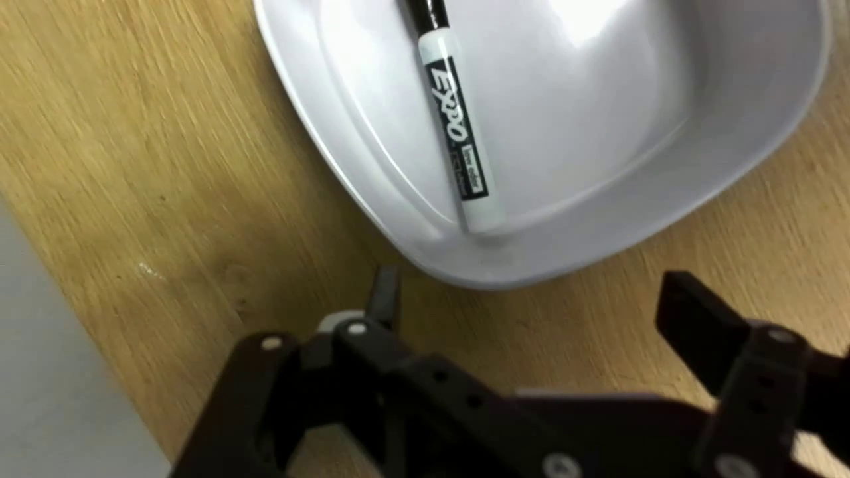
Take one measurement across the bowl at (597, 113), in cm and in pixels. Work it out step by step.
True size ≈ 16.2 cm
Edges: (315, 144), (780, 144)
Size in the image = 780 - 315 = 465 px
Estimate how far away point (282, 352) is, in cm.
10.9
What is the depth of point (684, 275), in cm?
15.1
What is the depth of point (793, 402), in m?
0.088
